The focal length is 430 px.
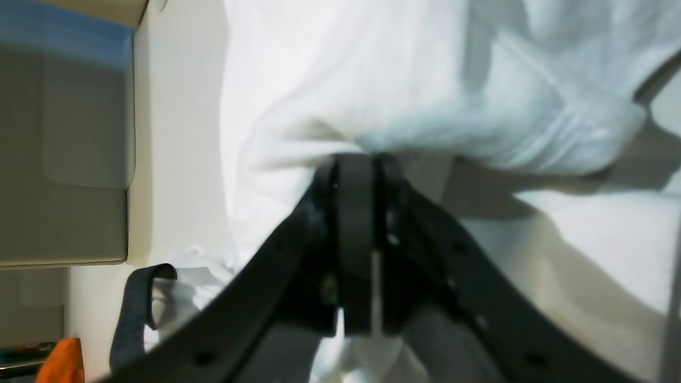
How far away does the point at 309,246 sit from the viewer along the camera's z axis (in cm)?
8.5

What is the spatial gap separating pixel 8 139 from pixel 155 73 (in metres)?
0.192

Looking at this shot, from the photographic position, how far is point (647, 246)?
4.17 inches

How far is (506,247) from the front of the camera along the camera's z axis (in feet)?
0.459

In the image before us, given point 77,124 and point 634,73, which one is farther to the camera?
point 77,124

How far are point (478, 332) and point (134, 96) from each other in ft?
2.126

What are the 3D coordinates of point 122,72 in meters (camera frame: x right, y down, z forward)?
(-0.298, -0.164, 0.636)

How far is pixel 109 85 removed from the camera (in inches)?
24.60

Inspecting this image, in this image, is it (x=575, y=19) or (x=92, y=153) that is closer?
(x=575, y=19)

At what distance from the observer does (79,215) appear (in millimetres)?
575

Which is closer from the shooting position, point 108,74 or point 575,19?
point 575,19

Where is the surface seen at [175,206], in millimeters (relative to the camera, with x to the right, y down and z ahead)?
(-163, 16, 453)

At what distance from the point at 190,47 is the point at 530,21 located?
393 mm

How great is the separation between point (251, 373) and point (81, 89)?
65.2 cm

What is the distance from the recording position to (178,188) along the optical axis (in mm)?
446

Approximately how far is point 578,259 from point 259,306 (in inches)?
3.92

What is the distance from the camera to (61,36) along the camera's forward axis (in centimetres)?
60.3

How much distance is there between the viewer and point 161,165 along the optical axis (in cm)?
49.9

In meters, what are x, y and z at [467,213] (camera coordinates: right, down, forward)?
(0.045, 0.008, 0.147)

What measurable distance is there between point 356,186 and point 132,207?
1.861 feet

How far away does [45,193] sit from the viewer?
0.560m
